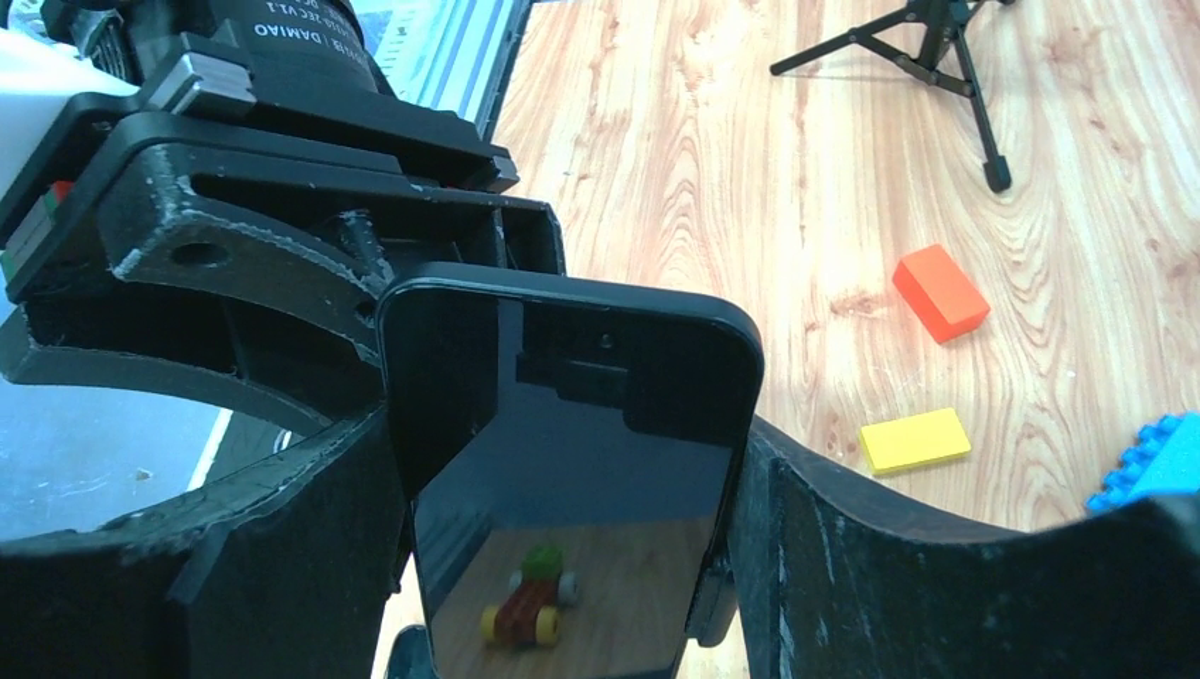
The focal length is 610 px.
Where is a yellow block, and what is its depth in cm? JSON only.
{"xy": [923, 439], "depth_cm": 32.3}
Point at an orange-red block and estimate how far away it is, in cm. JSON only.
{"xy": [943, 297], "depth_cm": 34.3}
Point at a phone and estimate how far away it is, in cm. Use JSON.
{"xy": [572, 385], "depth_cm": 11.4}
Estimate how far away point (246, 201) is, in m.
0.103
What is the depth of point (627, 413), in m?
0.117
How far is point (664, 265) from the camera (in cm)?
42.1
